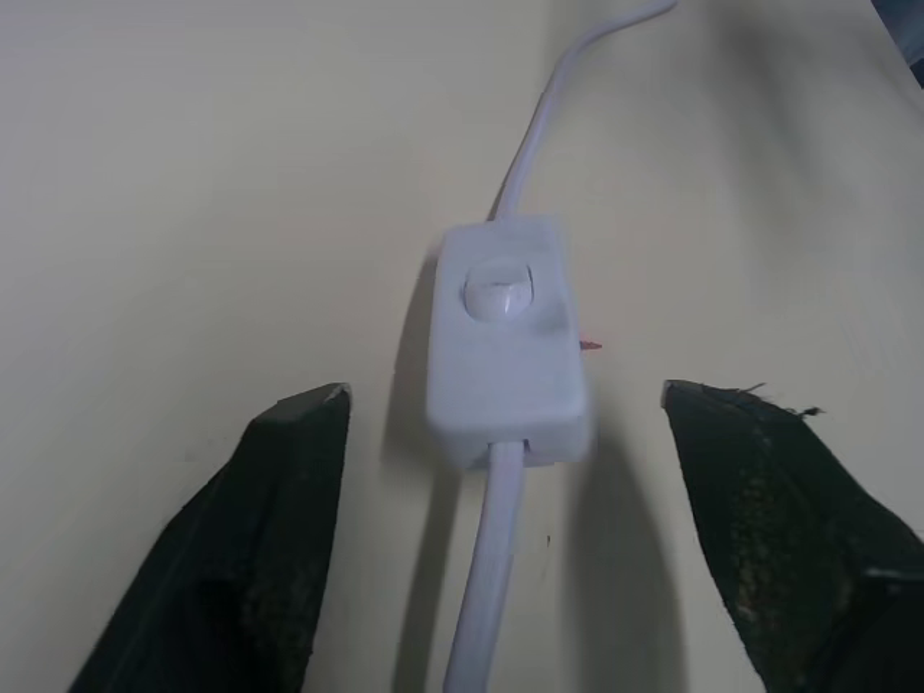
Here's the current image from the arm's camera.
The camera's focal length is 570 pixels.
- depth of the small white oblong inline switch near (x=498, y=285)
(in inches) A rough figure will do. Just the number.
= 4
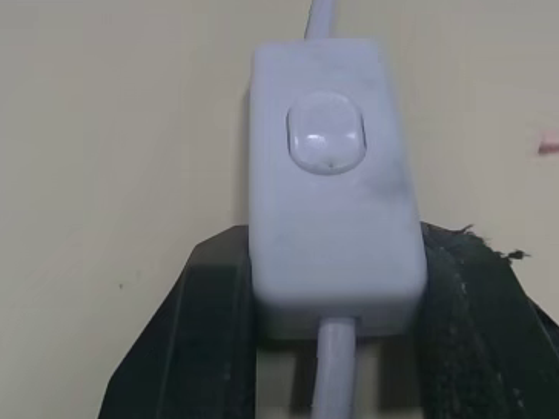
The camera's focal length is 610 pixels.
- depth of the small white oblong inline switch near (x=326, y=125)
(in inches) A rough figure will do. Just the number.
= 4
